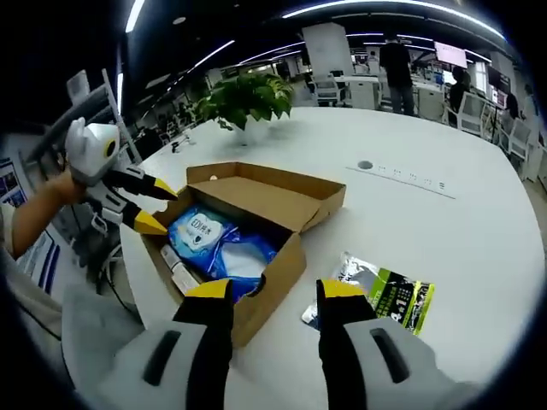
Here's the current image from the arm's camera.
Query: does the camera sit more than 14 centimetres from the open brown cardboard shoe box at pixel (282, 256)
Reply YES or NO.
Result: YES.
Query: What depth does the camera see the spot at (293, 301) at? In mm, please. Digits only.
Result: 220
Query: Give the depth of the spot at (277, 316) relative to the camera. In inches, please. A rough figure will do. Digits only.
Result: 8
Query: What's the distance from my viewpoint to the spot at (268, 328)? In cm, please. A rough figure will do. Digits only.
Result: 20
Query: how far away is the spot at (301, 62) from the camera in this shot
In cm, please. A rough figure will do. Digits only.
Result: 442
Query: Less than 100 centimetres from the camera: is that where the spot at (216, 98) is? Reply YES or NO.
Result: YES.
